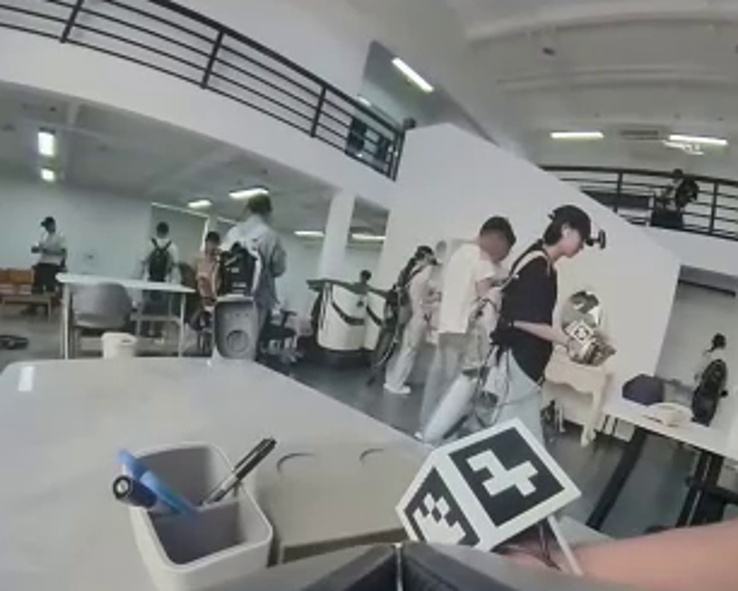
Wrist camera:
The box seen at [338, 502] sits 1.1 feet from the camera.
Pixel [430, 78] sits 18.5 feet from the camera.
Pixel [669, 148] sits 19.6 feet from the camera.
Pixel [604, 186] sits 16.4 feet from the camera.
Pixel [695, 268] sits 11.8 feet from the camera.
Pixel [372, 92] sits 23.4 feet from the camera.
